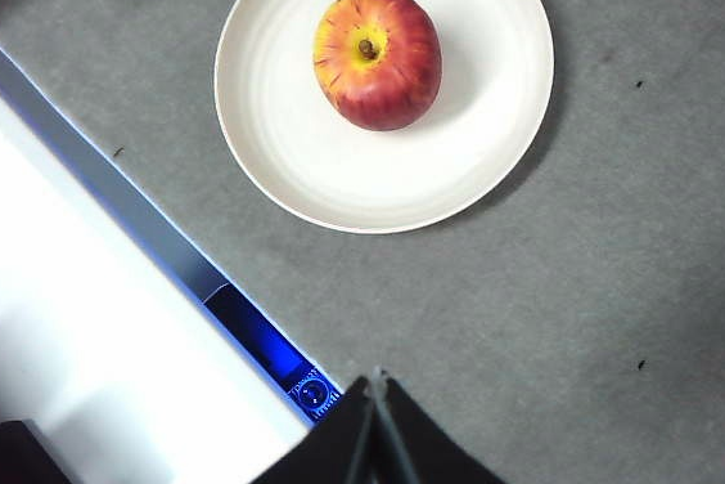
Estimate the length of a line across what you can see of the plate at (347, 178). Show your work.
Physical size ~ 19.9 cm
Opposite edges: (216, 101), (548, 101)
Size in pixels = 548 - 216 = 332 px
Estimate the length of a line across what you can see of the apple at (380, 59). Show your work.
Physical size ~ 6.9 cm
Opposite edges: (314, 59), (441, 59)
Size in pixels = 441 - 314 = 127 px
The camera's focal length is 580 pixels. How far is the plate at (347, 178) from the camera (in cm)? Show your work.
Depth = focal length * physical size / size in pixels = 580 * 19.9 / 332 = 34.8 cm
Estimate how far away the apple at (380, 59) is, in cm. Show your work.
Depth = focal length * physical size / size in pixels = 580 * 6.9 / 127 = 31.5 cm
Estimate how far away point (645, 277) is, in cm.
33.1
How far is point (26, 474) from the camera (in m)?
0.33
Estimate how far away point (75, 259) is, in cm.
37.0
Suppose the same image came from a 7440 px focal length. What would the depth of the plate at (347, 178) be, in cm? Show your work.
Depth = focal length * physical size / size in pixels = 7440 * 19.9 / 332 = 446.0 cm
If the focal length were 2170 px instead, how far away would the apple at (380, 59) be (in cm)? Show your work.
Depth = focal length * physical size / size in pixels = 2170 * 6.9 / 127 = 117.9 cm
